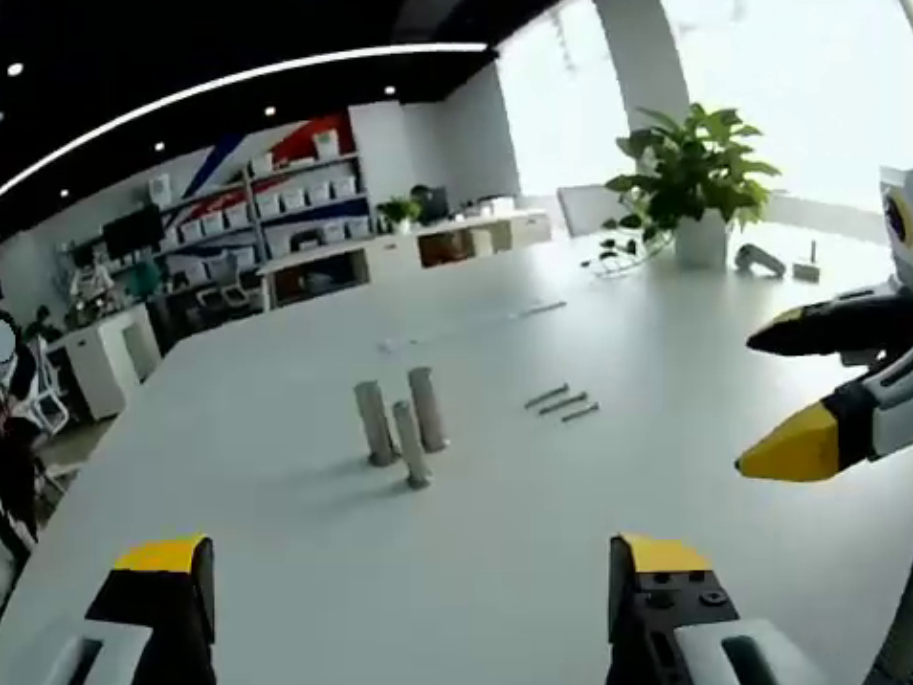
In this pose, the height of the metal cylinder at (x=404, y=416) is 6.0 centimeters.
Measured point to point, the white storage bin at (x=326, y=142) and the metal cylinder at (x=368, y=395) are 535.5 centimeters apart.
